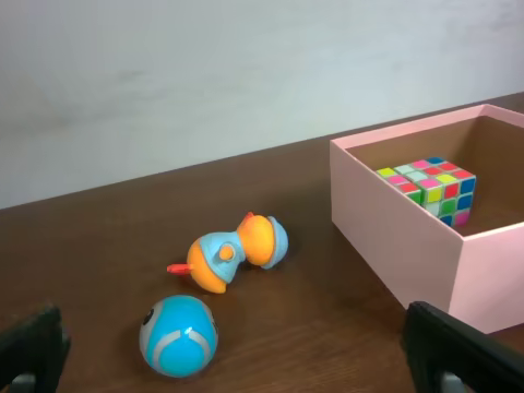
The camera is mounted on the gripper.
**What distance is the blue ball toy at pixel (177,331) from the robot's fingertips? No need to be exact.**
17 centimetres.

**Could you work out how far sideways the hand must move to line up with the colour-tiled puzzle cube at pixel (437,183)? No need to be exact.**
Probably 20 centimetres right.

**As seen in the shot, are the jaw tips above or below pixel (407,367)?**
In the shot, the jaw tips are above pixel (407,367).

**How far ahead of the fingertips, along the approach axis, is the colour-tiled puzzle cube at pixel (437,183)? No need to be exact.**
I'd say 25 centimetres.

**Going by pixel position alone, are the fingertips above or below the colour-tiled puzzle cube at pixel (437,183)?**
The fingertips appear below the colour-tiled puzzle cube at pixel (437,183) in the image.

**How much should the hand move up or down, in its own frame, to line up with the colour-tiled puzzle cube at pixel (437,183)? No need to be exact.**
Move the gripper 7 centimetres down.

